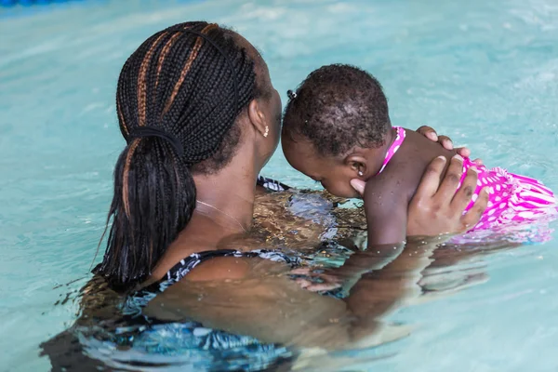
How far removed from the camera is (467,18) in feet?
20.0

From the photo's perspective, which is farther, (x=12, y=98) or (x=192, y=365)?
(x=12, y=98)

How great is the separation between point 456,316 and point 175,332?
0.92 metres

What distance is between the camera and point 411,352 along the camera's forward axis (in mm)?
2352

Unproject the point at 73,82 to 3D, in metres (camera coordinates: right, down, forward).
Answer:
(-1.56, -0.78, 5.59)

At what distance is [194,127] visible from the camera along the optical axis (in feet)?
7.48

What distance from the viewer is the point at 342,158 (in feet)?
9.20

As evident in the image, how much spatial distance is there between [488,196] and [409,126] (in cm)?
180

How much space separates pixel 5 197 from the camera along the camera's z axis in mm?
4012

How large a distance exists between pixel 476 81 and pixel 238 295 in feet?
11.2

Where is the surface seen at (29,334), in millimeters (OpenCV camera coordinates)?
(-898, 534, 2662)

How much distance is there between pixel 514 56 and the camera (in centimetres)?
538

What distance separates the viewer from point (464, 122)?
178 inches

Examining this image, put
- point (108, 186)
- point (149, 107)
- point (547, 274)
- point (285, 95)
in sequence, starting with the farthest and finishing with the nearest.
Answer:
1. point (285, 95)
2. point (108, 186)
3. point (547, 274)
4. point (149, 107)

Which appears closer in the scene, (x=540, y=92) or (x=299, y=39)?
(x=540, y=92)

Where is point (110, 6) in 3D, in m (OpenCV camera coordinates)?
(-1.63, -1.73, 7.13)

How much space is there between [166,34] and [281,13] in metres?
4.42

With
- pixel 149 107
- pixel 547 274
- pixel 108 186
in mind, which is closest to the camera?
pixel 149 107

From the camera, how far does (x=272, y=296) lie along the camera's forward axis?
221 cm

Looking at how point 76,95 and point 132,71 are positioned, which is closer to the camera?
point 132,71

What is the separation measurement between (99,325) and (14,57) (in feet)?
14.3

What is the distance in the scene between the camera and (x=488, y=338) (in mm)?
2393

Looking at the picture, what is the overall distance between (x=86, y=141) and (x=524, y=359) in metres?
3.24
